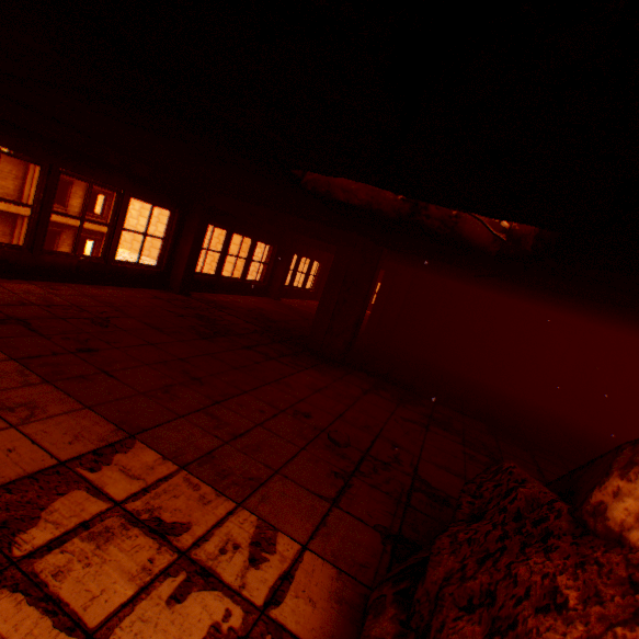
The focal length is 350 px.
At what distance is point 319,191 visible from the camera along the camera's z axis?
12.1 feet

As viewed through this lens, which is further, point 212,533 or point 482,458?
point 482,458

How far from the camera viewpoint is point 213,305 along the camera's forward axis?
902cm

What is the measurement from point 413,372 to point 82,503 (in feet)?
25.4

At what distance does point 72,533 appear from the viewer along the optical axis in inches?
80.0

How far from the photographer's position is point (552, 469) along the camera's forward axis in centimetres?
534

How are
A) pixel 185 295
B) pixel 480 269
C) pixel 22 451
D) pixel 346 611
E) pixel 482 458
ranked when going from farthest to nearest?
pixel 185 295 → pixel 480 269 → pixel 482 458 → pixel 22 451 → pixel 346 611

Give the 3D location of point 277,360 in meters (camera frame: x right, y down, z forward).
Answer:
(-0.73, 0.71, 6.28)

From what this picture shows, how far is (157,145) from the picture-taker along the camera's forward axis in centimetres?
465

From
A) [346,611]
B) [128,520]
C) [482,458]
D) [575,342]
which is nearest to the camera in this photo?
[346,611]

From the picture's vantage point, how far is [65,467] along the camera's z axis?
2.46 m

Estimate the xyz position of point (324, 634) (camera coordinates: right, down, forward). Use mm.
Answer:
(33, 1661, 1916)

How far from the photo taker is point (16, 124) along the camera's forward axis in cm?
527

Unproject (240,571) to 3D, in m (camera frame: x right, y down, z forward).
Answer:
(-0.46, 1.47, 2.12)

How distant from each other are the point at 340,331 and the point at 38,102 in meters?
5.78

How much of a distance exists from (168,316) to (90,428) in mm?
4073

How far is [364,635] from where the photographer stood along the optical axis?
152 cm

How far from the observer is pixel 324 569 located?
7.58 ft

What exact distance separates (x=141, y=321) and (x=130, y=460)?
373 cm

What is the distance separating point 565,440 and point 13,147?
36.7ft

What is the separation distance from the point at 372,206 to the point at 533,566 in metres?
3.11

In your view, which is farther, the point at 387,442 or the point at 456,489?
the point at 387,442

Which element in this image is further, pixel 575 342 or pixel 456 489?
pixel 575 342
